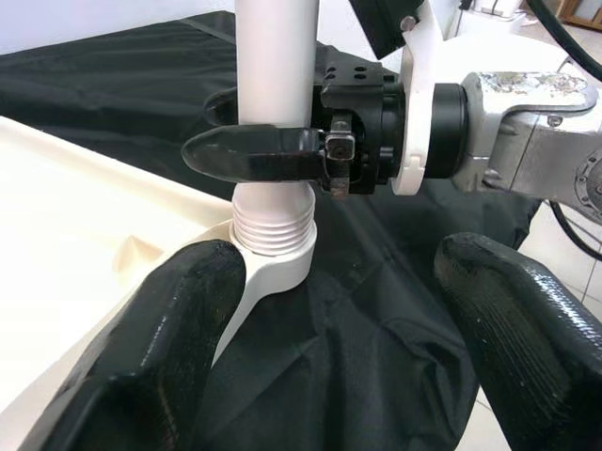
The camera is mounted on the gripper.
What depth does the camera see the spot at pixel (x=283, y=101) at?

It's 16.5 centimeters away.

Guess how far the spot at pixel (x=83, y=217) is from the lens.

Roughly 25.1 centimeters from the viewpoint.

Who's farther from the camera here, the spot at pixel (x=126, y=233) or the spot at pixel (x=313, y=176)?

The spot at pixel (x=126, y=233) is more distant.

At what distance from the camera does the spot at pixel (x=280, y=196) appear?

Its depth is about 19.8 centimeters.

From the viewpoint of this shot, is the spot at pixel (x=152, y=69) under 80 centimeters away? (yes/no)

Yes

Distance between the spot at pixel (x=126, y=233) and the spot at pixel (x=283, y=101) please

Around 14.2 centimeters.

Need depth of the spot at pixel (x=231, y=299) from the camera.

Looks like 9.3 centimeters.

